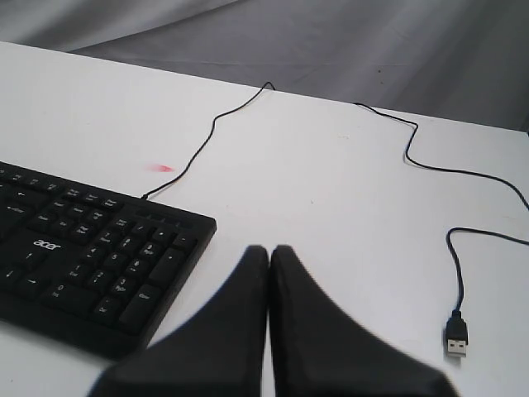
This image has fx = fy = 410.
L/R offset to the USB plug at 456,337 (millimeters; positive means left): -145
up-down alignment to the USB plug at 456,337, tool frame (millimeters; count up as positive): -145
distance camera to the USB plug at 456,337 (millimeters): 310
